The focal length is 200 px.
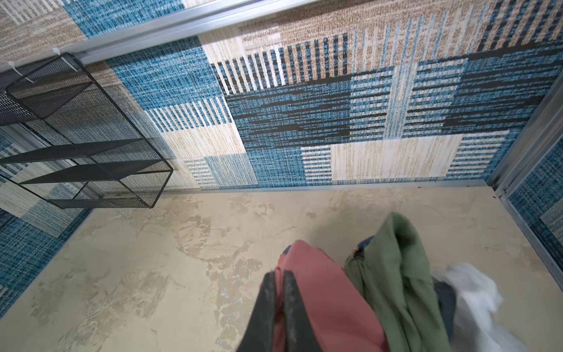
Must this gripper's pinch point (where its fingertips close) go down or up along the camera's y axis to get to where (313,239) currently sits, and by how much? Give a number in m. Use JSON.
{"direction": "down", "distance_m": 0.083}

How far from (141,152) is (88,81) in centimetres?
20.3

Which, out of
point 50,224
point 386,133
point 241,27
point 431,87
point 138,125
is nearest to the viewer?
point 241,27

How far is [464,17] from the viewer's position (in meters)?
0.276

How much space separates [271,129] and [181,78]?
0.676ft

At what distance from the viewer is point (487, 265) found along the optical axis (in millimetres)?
329

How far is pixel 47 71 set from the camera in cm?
38.1

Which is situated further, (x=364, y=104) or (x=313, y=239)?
(x=313, y=239)

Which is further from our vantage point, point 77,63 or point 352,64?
point 77,63

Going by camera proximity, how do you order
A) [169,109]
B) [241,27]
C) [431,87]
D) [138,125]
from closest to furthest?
[241,27] → [431,87] → [169,109] → [138,125]

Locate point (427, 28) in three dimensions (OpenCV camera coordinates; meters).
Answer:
(0.219, -0.199, 0.290)

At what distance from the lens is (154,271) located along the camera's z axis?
464 millimetres

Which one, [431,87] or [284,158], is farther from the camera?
[284,158]

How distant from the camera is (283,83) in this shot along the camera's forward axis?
37.8 centimetres

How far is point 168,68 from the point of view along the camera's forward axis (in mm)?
390

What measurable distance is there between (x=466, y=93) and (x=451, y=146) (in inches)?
4.35

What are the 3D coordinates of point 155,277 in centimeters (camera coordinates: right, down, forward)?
(-28.0, 22.3, 45.1)

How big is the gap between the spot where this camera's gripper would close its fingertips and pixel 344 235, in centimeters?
35.8

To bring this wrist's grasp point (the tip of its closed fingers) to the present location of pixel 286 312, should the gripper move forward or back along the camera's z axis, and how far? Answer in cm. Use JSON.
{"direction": "back", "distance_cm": 2.5}

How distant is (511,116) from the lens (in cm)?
35.2

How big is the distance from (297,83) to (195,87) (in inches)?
8.26

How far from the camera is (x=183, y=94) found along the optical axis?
425mm

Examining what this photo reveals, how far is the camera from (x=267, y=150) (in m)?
0.497

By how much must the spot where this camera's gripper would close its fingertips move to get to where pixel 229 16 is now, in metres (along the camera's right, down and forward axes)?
(-0.069, -0.260, 0.189)

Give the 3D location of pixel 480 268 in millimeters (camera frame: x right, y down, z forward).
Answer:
(335, 147, 328)

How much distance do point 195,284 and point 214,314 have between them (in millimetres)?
77

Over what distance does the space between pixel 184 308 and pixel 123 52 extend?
0.455 m
